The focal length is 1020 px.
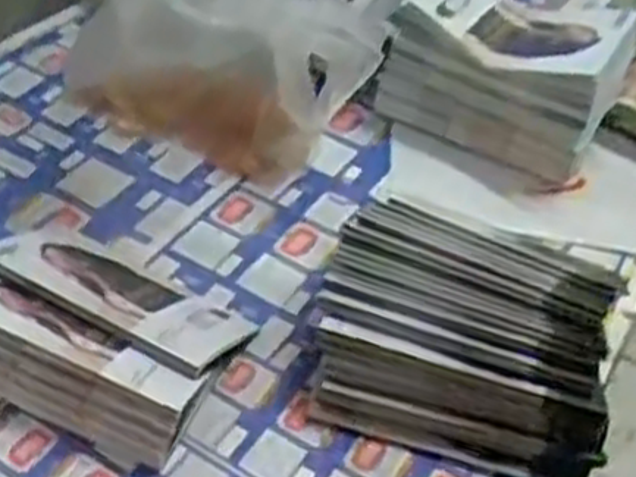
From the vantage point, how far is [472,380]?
2.162 ft

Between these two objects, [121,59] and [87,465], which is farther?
[121,59]

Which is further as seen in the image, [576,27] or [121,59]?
[576,27]

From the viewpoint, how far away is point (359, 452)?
2.156 feet

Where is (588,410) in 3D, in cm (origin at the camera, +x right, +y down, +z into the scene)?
(16.2, 10.4, 65.5)

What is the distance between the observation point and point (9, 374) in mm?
624

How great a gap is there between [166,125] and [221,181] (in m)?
0.074

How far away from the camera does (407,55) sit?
2.979 ft

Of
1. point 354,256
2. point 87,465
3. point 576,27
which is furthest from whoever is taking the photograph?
point 576,27

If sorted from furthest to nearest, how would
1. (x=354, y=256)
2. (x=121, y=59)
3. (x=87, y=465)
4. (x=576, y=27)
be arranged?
1. (x=576, y=27)
2. (x=121, y=59)
3. (x=354, y=256)
4. (x=87, y=465)

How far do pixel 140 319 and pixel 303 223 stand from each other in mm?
202

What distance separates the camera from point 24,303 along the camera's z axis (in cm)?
64.6

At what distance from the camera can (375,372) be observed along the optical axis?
0.664 meters

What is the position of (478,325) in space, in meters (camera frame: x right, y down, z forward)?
(0.102, 0.055, 0.685)

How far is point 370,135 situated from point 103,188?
0.879 feet

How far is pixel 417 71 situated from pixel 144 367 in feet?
1.358

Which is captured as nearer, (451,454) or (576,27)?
(451,454)

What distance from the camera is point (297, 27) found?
2.596ft

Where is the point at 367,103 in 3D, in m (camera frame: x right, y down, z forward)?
(0.044, -0.122, 0.930)

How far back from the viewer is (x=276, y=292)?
0.758m

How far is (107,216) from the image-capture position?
31.01 inches

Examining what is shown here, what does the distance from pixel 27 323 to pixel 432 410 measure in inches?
10.25

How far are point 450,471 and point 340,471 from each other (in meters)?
0.069
